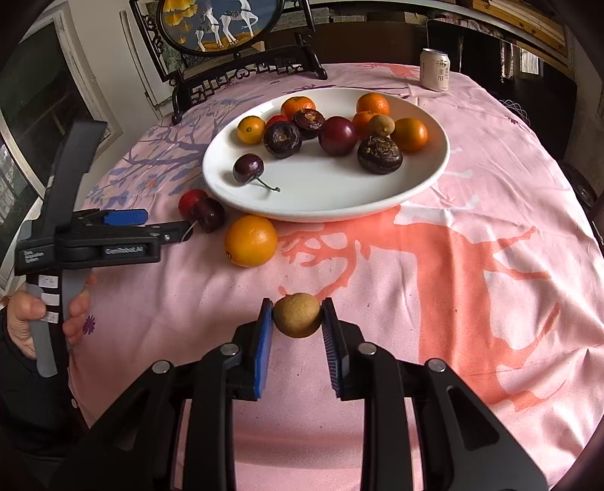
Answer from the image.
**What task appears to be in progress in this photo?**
A gripper is picking up or moving a small round brown fruit.

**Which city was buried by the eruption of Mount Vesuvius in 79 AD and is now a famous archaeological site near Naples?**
The city was Pompeii.

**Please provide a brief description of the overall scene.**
Various fruits are arranged on an oval dish, with a few more lying beside it on a patterned covering. Dark gripper jaws hold a small round item in the foreground, while a person's hand holds another gripper device at the left. A decorative framed picture and a beverage can are visible toward the back.

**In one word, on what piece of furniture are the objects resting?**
Table

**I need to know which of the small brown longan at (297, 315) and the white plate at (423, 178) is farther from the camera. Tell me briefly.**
The white plate, it's more distant.

